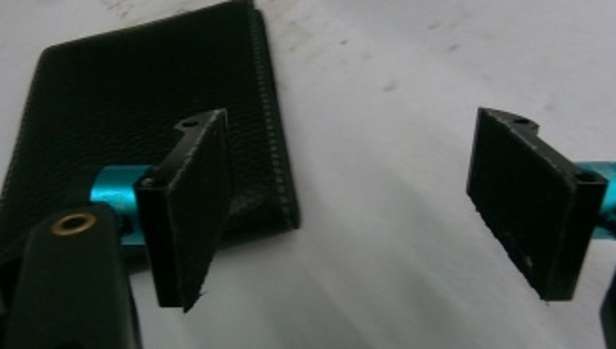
Query: Find the depth of the wallet near (150, 114). Reply in plain English.
Result: From the viewpoint of this photo, the wallet near (150, 114) is 5.7 inches away.
Query: How far into the scene is the point at (345, 177), counting from the camera? Reply in plain English.
Result: In this image, the depth of the point at (345, 177) is roughly 5.4 inches.
Query: Which is the closer of the two, the point at (482, 319) or the point at (565, 283)? Reply in plain English.
Result: Of the point at (482, 319) and the point at (565, 283), the camera is closer to the point at (565, 283).
Query: What's the z-distance of the point at (579, 179) from the camera? Reply in plain English.
Result: The point at (579, 179) has a depth from the camera of 2.8 inches.
Query: distance camera the point at (287, 21)
Reply in plain English.
Result: The point at (287, 21) appears at a camera distance of 7.2 inches.
Query: Quick one: depth of the point at (577, 90)? Reply in plain English.
Result: The camera is separated from the point at (577, 90) by 5.6 inches.
Query: What's the camera depth reading for the point at (203, 148)? Reply in plain English.
Result: The distance between the camera and the point at (203, 148) comes out to 3.4 inches.
